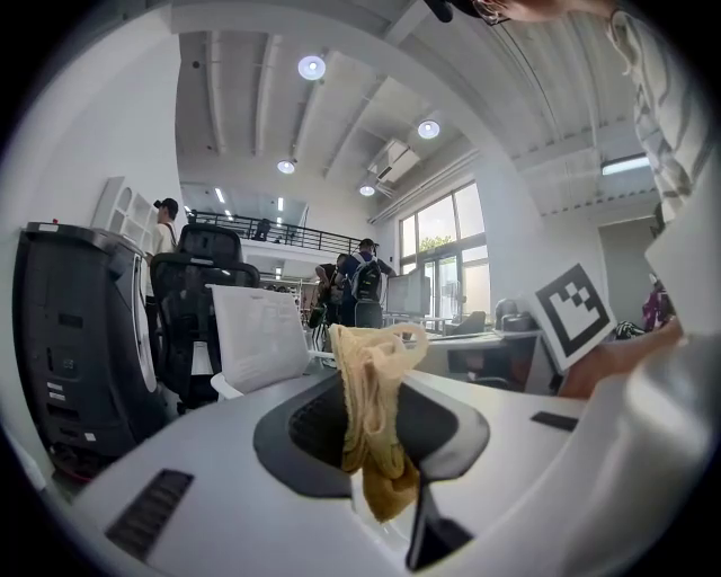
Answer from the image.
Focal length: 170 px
The white office chair @ [263, 338]: less than 15 inches from camera?
[a] No
[b] Yes
a
The yellow cloth @ [375, 419]: less than 8 inches from camera?
[a] No
[b] Yes
b
Point [504, 263]: less than 78 inches from camera?
[a] Yes
[b] No
b
Point [496, 202]: less than 75 inches from camera?
[a] Yes
[b] No
b
Point [309, 171]: less than 90 inches from camera?
[a] No
[b] Yes
a
Point [238, 356]: less than 50 inches from camera?
[a] Yes
[b] No
a
